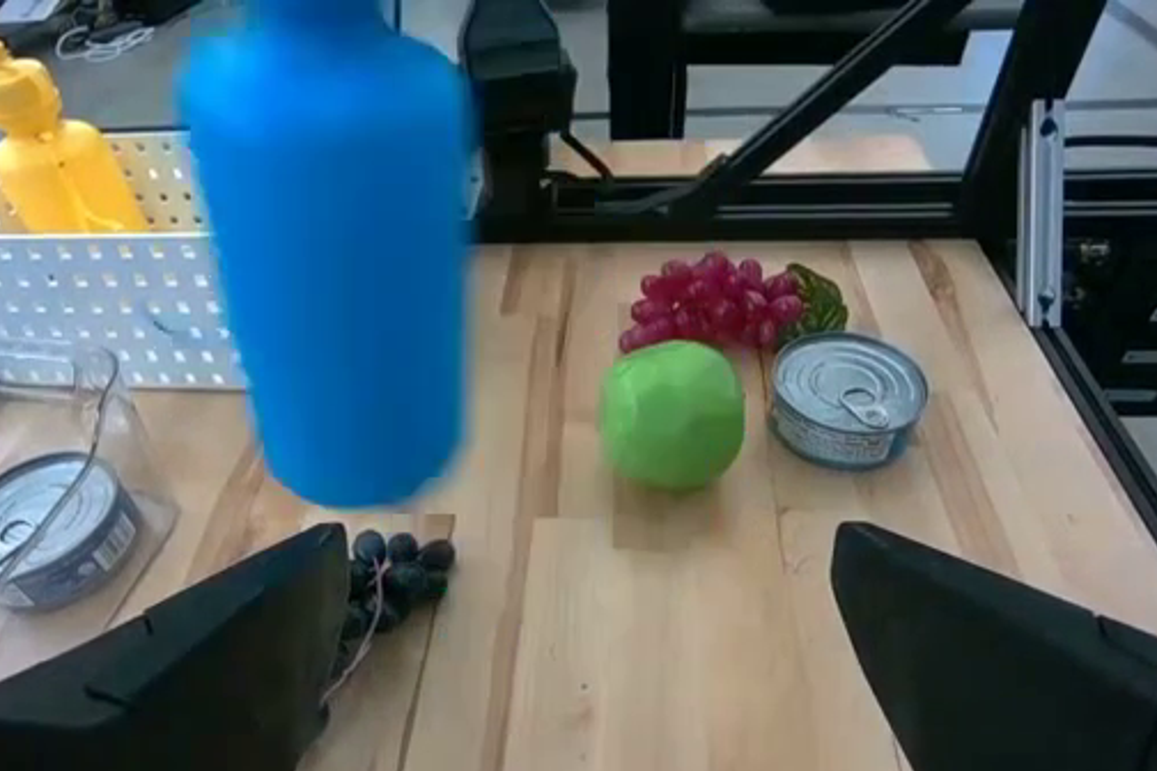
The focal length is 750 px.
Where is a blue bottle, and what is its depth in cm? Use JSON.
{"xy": [324, 104], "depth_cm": 15.8}
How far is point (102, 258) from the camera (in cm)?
43.8
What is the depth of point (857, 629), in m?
0.10
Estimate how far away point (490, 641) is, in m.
0.36
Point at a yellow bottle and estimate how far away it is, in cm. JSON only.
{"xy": [53, 164], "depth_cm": 47.6}
